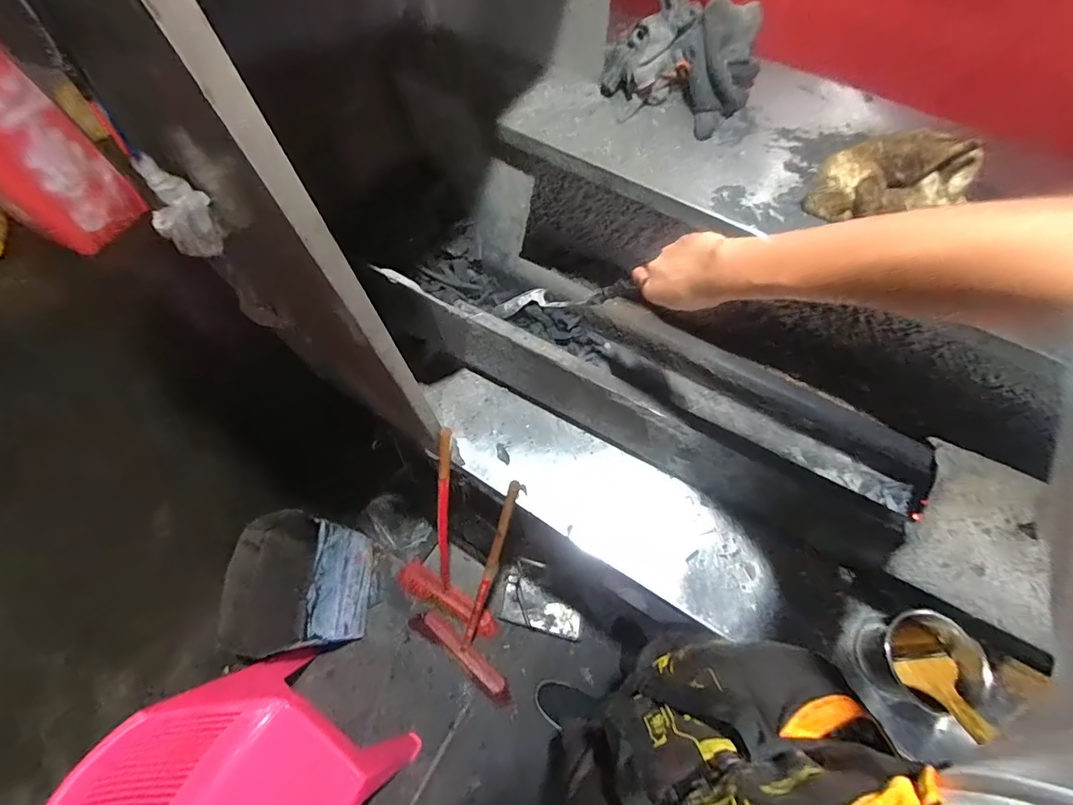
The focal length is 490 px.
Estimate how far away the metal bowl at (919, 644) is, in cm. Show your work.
Opposite edges: (843, 668), (992, 668)
True size ≈ 21.3 cm
Size in pixels = 992 - 843 = 149 px
Distance from the camera = focal length × true size / size in pixels = 490 × 21.3 / 149 = 70.0 cm
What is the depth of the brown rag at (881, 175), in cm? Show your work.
Opposite edges: (809, 186), (983, 159)
True size ≈ 21.5 cm
Size in pixels = √((983 - 809)² + (186 - 159)²) = 176 px
Distance from the camera = focal length × true size / size in pixels = 490 × 21.5 / 176 = 59.9 cm
